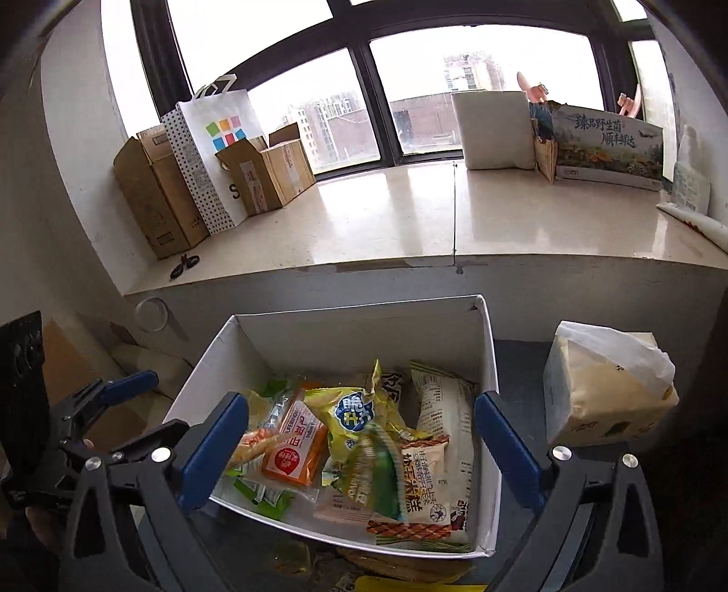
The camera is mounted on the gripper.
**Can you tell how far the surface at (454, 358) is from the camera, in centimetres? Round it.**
28

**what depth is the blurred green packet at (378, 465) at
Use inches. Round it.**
7

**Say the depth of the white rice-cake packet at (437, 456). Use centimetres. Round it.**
19

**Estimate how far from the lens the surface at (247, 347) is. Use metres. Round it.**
0.34

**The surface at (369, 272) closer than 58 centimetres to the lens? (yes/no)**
yes

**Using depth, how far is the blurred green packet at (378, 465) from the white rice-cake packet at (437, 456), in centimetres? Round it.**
5

